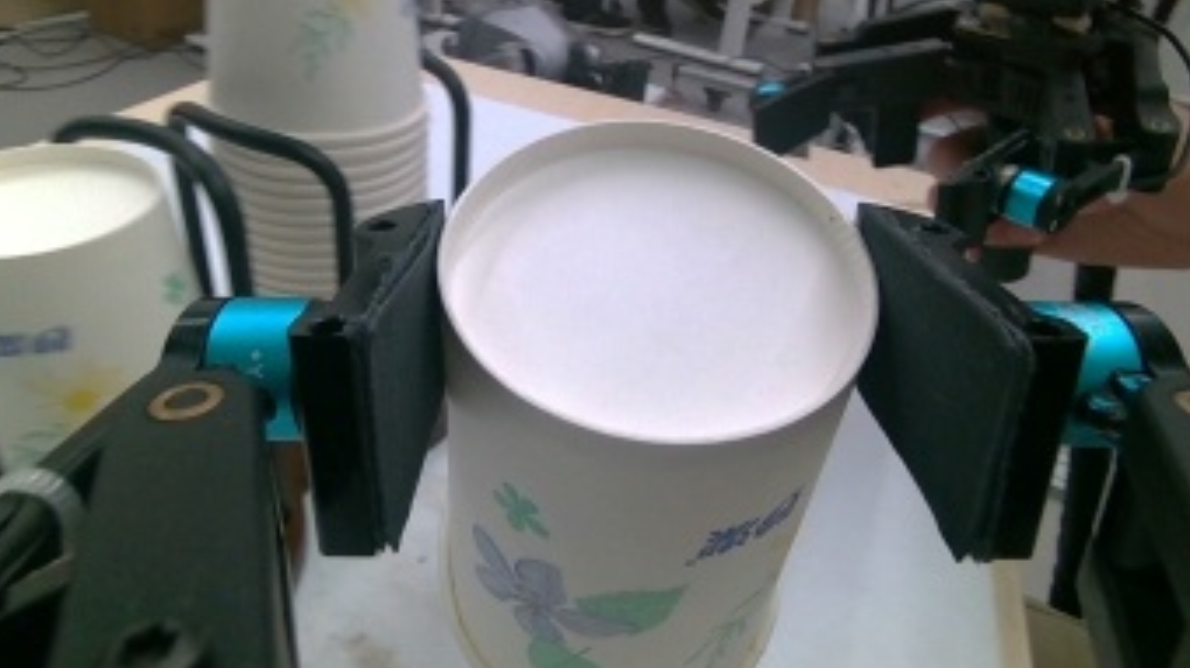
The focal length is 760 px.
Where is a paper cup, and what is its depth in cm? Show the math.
Pixel: (656, 274)
Edges: (449, 395), (845, 395)
Span in the image = 845 - 449 = 396 px
Physical span ≈ 4.6 cm
Depth = focal length × physical span / span in the image = 760 × 4.6 / 396 = 8.8 cm
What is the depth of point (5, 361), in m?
0.156
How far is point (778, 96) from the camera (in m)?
0.282
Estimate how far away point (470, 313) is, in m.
0.092
